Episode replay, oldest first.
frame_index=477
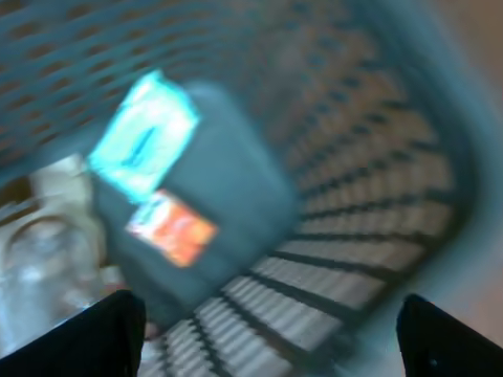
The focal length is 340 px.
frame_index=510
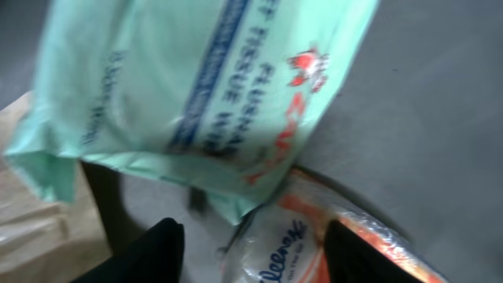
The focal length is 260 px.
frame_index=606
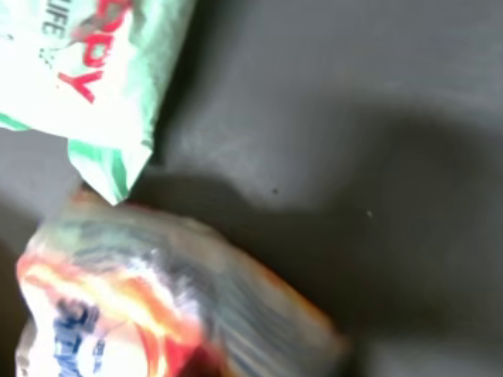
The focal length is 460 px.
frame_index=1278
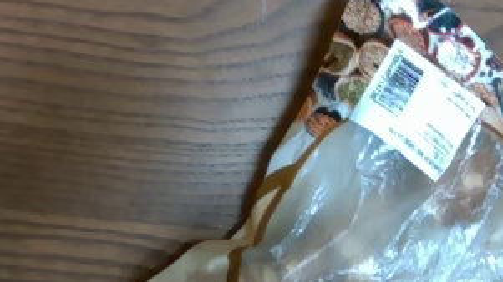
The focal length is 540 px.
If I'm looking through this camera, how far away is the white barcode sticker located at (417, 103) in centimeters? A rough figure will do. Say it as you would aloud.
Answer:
Twenty-two centimetres.
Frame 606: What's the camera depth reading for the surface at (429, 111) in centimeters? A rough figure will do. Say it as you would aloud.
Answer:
Eight centimetres.
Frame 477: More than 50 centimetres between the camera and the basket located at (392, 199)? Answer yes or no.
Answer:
No.
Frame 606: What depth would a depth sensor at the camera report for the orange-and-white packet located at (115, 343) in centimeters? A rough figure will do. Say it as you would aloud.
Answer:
Nine centimetres.
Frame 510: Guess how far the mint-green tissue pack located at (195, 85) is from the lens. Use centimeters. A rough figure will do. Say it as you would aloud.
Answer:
Six centimetres.
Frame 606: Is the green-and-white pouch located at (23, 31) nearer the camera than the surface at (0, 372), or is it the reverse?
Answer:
The green-and-white pouch located at (23, 31).
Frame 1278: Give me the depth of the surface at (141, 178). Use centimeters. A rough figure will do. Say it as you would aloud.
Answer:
Twenty-six centimetres.
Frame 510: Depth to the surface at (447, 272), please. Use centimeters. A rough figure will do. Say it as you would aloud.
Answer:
Twelve centimetres.
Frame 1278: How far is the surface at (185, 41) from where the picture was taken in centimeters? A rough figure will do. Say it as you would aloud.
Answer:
Twenty-six centimetres.
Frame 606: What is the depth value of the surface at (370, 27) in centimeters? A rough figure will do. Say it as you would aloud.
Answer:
Eight centimetres.
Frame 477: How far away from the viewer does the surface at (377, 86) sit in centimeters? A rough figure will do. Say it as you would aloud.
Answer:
Twenty-four centimetres.
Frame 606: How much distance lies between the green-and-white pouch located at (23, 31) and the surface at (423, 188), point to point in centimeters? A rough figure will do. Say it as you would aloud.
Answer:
Seven centimetres.
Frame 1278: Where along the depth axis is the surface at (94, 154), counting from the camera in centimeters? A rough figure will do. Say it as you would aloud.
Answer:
Twenty-five centimetres.
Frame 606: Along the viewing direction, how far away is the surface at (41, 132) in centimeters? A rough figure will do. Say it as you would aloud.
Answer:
Ten centimetres.
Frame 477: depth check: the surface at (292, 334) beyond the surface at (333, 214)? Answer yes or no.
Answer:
No.
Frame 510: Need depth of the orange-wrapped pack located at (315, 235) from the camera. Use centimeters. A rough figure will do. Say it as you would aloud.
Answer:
Ten centimetres.
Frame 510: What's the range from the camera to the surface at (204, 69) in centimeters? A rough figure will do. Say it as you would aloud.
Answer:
Six centimetres.
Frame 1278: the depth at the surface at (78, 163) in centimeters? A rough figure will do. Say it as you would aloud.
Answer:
Twenty-five centimetres.
